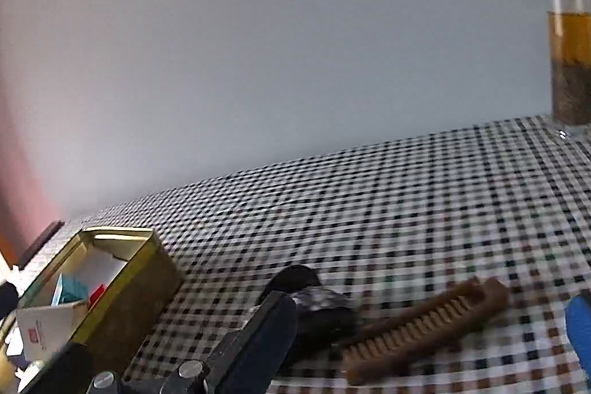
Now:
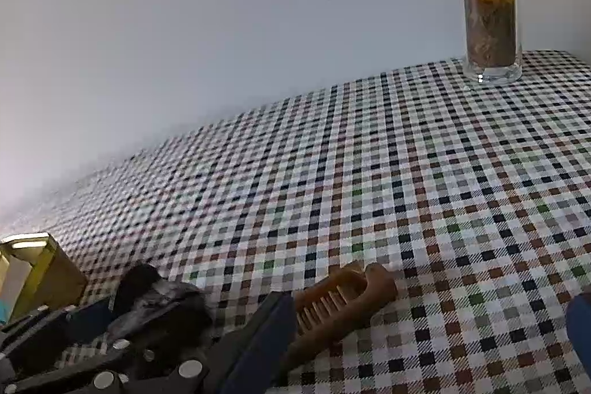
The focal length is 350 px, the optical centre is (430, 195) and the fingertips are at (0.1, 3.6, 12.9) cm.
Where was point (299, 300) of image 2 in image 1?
[422, 306]
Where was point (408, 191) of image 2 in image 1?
[510, 227]
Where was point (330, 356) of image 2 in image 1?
[448, 352]
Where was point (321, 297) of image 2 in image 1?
[444, 304]
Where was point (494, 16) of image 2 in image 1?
[575, 78]
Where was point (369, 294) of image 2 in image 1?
[487, 303]
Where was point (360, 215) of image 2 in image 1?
[470, 244]
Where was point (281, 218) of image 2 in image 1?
[397, 242]
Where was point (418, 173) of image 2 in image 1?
[517, 213]
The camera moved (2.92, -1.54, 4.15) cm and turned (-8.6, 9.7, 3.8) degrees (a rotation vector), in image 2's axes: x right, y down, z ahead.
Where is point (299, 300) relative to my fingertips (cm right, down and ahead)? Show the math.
Match in image 1: (422, 306)
Lens distortion: too large to triangulate
Estimated depth ≈ 14.7 cm
Right of the camera ≈ -6.0 cm
Down from the camera ≈ 4.8 cm
Offset = (right, down, depth) - fingertips = (-6.0, 4.8, 14.7) - (0.1, 3.6, 12.9) = (-6.1, 1.2, 1.8) cm
Between the fingers? no
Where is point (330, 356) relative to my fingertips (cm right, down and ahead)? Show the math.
Match in image 1: (448, 352)
Lens distortion: too large to triangulate
Estimated depth ≈ 13.9 cm
Right of the camera ≈ -4.5 cm
Down from the camera ≈ 7.1 cm
Offset = (right, down, depth) - fingertips = (-4.5, 7.1, 13.9) - (0.1, 3.6, 12.9) = (-4.6, 3.5, 1.0) cm
Between the fingers? no
